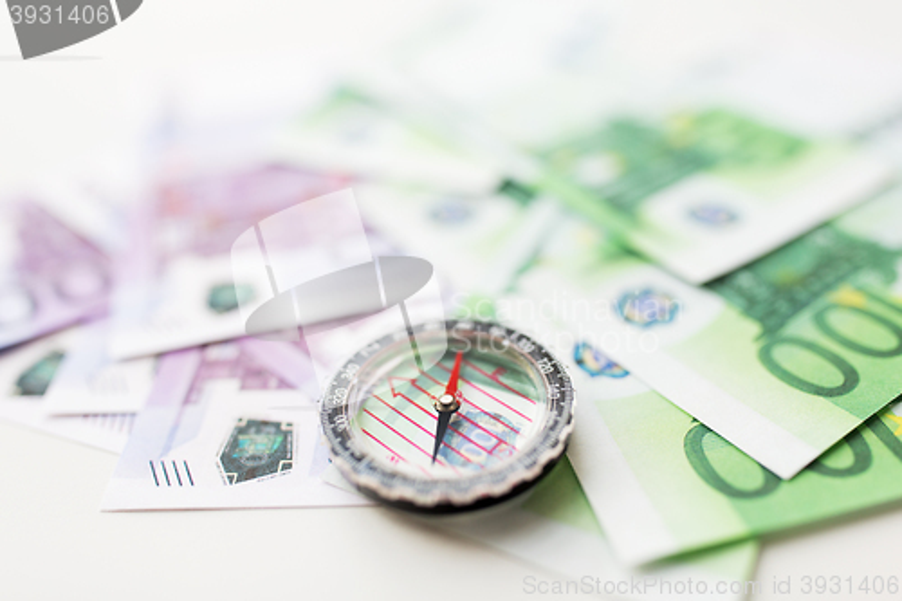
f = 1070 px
From the compass dial at (448, 416) to the compass bezel at (466, 484) it is two centimetres.
The physical width of the compass dial comes out to five centimetres.
The real width of the compass bezel is roughly five centimetres.
The z-distance from the camera to the compass dial is twenty-two centimetres.
